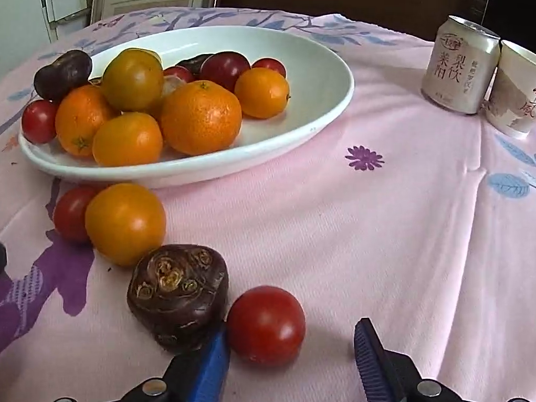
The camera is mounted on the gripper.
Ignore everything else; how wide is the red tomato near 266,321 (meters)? around 0.028m
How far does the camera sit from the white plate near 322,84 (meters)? around 0.225m
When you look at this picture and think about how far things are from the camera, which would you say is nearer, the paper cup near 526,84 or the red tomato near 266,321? the red tomato
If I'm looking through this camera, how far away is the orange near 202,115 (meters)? around 0.154m
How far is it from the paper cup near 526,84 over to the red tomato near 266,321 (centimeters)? around 29.1cm
